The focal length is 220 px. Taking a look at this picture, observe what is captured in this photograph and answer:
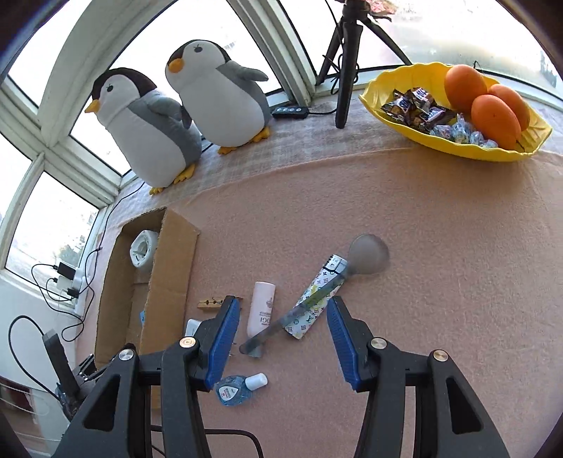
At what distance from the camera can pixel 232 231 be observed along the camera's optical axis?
27.1cm

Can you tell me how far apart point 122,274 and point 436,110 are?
1.790 feet

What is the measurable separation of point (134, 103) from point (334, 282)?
1.384ft

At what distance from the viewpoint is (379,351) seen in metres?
0.069

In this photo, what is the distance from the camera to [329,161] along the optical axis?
0.826 ft

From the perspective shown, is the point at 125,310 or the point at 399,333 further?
the point at 125,310

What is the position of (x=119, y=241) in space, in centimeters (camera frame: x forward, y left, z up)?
(30.8, 29.2, 0.6)

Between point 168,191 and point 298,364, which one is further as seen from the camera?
point 168,191

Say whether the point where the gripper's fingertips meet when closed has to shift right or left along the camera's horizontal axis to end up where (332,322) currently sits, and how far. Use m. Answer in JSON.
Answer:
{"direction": "right", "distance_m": 0.024}

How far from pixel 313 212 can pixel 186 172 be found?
295 mm

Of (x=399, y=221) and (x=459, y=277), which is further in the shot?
(x=399, y=221)

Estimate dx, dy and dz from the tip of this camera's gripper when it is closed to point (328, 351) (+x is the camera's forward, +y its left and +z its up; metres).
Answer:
(0.039, -0.038, -0.055)

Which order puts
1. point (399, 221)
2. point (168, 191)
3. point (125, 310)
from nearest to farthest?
point (399, 221) < point (125, 310) < point (168, 191)

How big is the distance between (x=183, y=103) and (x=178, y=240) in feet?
0.749

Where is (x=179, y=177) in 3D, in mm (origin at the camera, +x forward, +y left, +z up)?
(393, 210, 137)

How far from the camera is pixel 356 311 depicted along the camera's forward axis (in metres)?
0.173

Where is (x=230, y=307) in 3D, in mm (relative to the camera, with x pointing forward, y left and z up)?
(103, 26, -31)

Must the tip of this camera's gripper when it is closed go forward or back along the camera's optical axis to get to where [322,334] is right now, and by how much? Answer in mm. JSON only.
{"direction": "forward", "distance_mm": 48}

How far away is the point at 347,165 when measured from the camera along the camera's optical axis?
239 mm

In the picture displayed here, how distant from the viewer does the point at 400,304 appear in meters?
0.159

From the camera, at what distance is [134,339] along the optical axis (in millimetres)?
269

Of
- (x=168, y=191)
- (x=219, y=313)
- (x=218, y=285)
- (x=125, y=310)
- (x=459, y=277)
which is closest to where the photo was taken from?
(x=219, y=313)

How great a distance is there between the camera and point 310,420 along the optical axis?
145 millimetres

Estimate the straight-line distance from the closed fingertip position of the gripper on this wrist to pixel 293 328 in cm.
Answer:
6.3

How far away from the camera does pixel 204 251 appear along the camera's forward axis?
0.278m

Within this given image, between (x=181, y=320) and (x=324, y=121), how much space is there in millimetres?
344

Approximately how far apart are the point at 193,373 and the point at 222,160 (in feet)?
1.200
